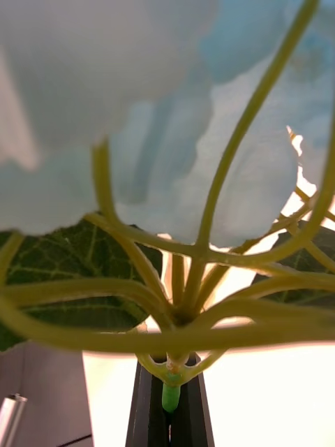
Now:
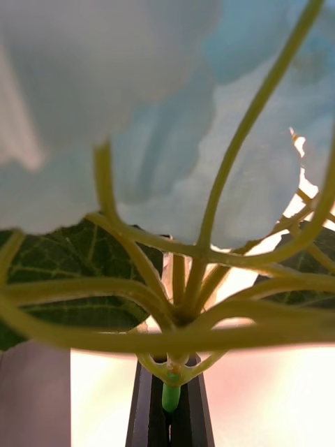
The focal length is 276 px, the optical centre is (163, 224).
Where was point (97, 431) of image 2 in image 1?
[101, 363]
